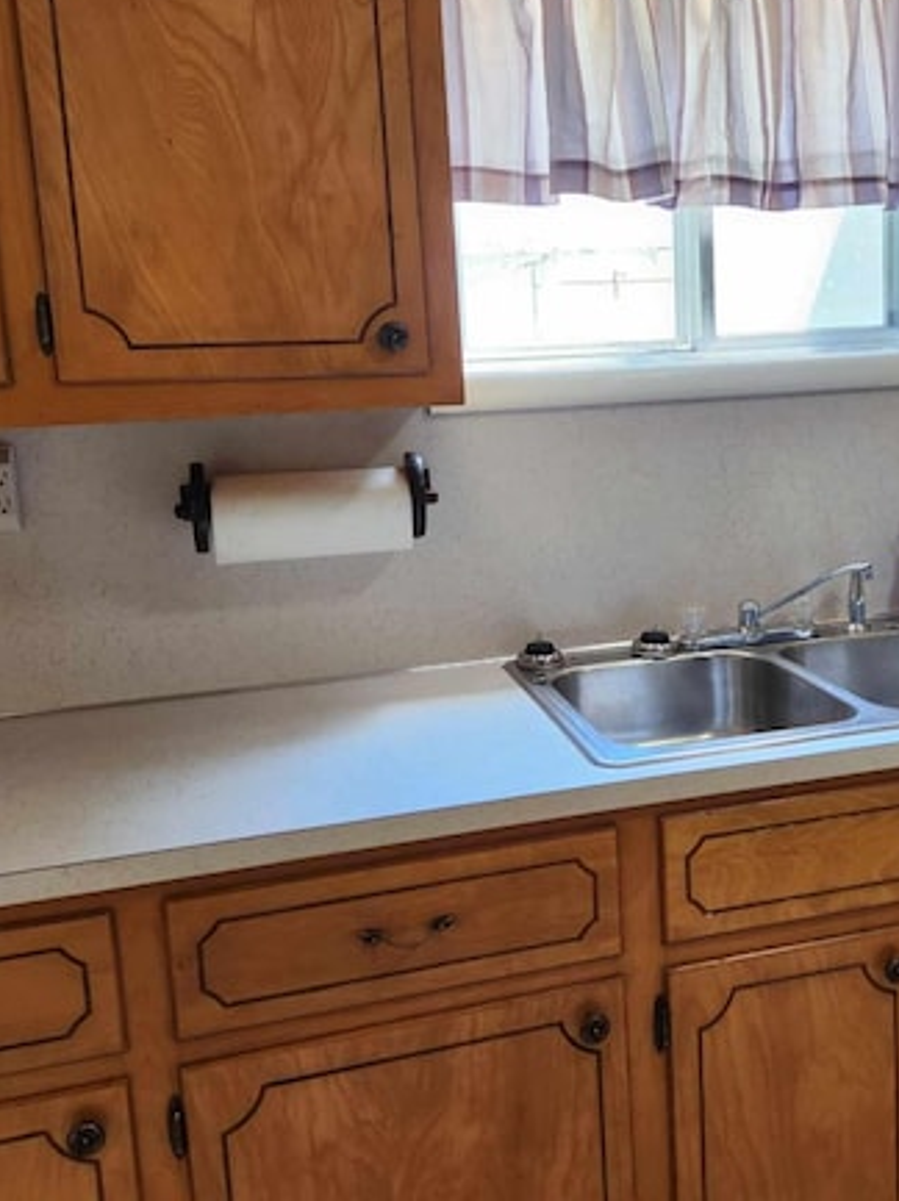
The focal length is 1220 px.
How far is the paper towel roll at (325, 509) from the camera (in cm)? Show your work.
Endpoints: (210, 522), (412, 506)
Physical span ~ 28.2 cm
Span in pixels = sqrt((412 - 210)**2 + (522 - 506)**2) = 203 px
Distance from the camera = focal length * physical span / span in pixels = 1220 * 28.2 / 203 = 169.5 cm
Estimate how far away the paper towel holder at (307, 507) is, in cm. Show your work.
Endpoints: (175, 514), (439, 500)
Physical span ~ 36.9 cm
Span in pixels = sqrt((439 - 175)**2 + (514 - 500)**2) = 264 px
Distance from the camera = focal length * physical span / span in pixels = 1220 * 36.9 / 264 = 170.5 cm
